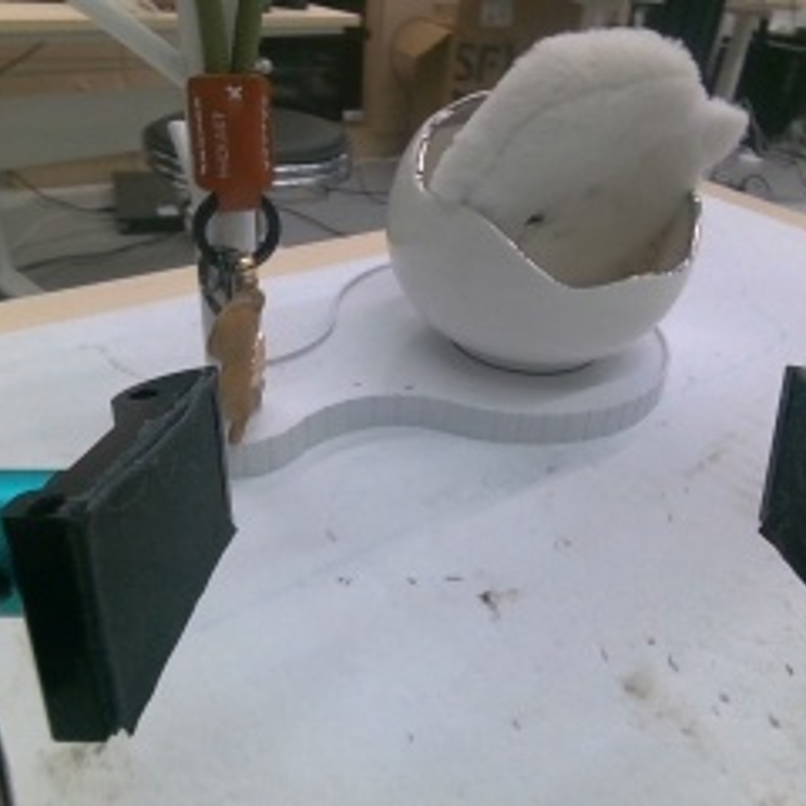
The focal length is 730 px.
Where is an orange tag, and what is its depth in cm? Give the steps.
Pixel: (226, 99)
Edge pixels: (230, 75), (230, 209)
Size in pixels = 209 − 75 = 134 px
Real size ≈ 4.0 cm
Depth = focal length × real size / size in pixels = 730 × 4.0 / 134 = 21.8 cm
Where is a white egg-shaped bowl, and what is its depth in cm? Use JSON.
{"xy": [539, 327], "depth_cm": 28.8}
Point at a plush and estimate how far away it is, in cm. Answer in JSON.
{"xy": [592, 139], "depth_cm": 25.8}
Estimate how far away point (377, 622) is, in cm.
21.8
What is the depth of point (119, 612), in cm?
7.3
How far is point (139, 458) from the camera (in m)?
0.08
